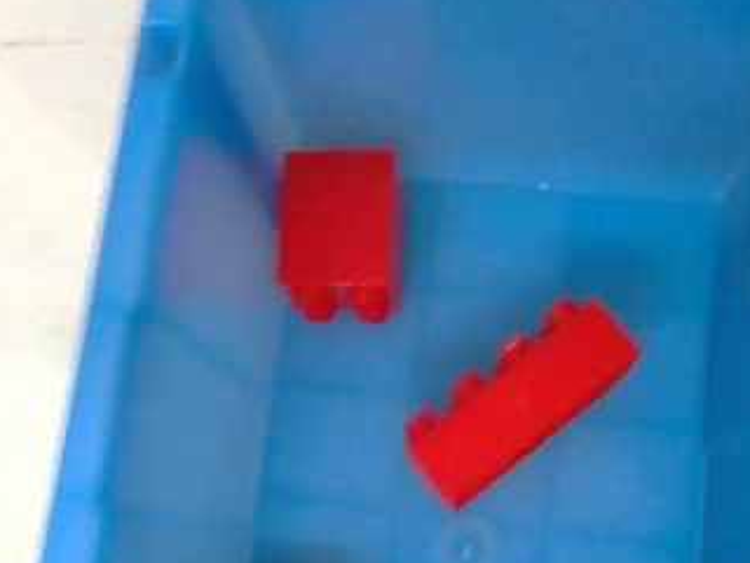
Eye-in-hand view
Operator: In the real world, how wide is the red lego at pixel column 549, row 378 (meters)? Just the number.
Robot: 0.021
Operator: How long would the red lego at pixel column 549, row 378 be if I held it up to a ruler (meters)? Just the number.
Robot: 0.062
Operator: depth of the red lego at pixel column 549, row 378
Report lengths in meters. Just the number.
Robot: 0.235
